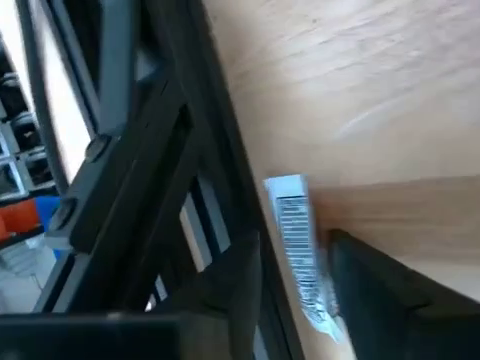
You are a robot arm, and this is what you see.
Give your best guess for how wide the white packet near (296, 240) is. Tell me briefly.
About 1.2 centimetres.
